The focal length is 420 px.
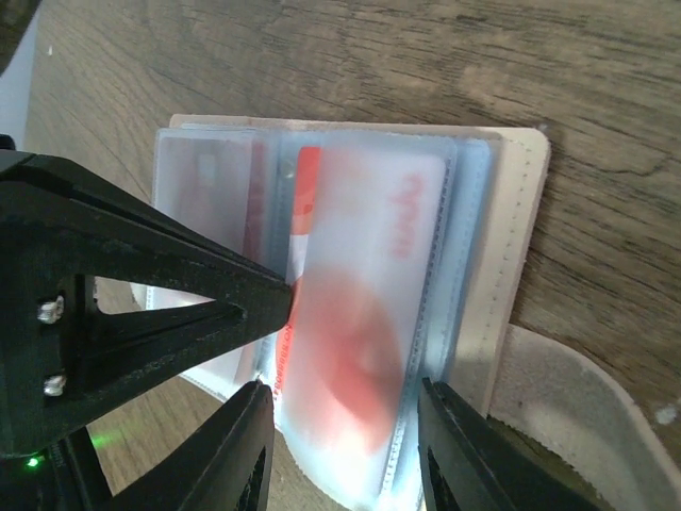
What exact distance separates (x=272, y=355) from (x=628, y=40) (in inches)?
4.98

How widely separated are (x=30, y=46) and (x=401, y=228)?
0.45 meters

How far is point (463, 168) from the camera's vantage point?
0.303ft

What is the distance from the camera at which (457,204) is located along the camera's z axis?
0.09 metres

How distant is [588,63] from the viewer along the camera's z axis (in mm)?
81

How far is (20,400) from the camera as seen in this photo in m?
0.10

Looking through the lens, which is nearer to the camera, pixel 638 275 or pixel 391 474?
pixel 638 275

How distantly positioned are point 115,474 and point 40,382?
199 mm

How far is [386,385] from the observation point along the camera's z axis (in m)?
0.10

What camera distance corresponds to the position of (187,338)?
122mm

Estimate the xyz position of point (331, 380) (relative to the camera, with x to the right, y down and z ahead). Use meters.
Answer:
(-0.002, 0.035, 0.116)

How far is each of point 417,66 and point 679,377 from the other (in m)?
0.09

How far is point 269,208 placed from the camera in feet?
0.47

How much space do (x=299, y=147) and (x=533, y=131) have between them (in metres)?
0.07

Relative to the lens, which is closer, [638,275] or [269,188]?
[638,275]

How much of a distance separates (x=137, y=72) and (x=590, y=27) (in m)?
0.22

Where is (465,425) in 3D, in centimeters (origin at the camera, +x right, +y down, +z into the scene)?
(2.1, 2.8, 6.8)

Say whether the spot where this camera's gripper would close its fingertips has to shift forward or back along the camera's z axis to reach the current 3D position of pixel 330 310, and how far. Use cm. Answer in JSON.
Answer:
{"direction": "forward", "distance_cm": 2.1}

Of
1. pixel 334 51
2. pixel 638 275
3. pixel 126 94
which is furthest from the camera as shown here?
pixel 126 94

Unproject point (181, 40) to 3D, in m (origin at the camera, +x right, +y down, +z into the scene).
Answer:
(-0.073, -0.099, 0.191)

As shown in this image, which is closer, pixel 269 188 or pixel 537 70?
pixel 537 70

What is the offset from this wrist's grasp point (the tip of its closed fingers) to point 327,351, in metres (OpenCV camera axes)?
(-0.005, -0.007, 0.022)

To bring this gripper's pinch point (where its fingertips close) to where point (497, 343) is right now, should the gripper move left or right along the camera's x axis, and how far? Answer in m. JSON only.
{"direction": "right", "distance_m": 0.034}

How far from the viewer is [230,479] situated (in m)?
0.06

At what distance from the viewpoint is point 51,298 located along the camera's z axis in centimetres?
9.2

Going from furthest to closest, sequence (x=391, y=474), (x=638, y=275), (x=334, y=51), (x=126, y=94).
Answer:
(x=126, y=94), (x=334, y=51), (x=391, y=474), (x=638, y=275)

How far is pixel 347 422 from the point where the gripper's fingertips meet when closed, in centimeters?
2.0
